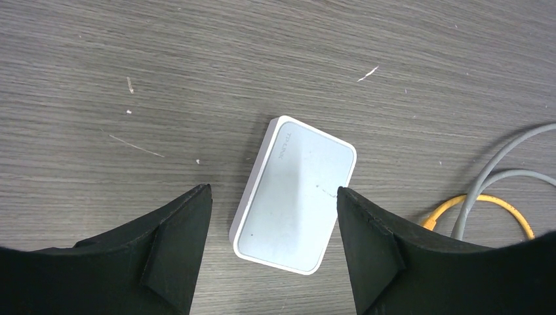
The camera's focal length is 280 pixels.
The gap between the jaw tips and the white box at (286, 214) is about 56 mm.
